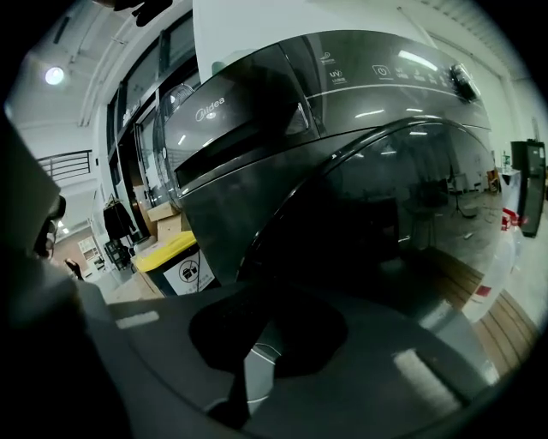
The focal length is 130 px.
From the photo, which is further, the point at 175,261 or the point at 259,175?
the point at 175,261

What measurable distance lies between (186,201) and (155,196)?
2.218 meters

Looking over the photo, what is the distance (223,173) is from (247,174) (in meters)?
0.031

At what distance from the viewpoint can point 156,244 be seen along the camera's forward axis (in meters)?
0.583

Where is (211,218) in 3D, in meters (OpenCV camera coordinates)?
(-0.082, 0.003, 0.163)

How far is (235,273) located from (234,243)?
0.054m

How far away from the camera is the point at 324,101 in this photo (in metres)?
0.088

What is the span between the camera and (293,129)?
10.4 cm

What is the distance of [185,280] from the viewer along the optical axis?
0.543 m

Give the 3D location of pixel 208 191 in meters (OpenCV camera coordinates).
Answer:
(-0.081, -0.030, 0.151)

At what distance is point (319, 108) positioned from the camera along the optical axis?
0.092 meters

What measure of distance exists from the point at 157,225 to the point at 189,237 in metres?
0.847

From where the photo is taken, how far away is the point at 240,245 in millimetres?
162

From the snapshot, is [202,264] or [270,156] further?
[202,264]

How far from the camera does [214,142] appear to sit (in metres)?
0.127

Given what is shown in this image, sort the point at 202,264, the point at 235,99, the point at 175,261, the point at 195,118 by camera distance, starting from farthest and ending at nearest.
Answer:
the point at 202,264 > the point at 175,261 > the point at 195,118 > the point at 235,99

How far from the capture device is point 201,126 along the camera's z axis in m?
0.125

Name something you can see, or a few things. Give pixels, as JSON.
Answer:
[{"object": "dark glass door", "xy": [402, 215]}]
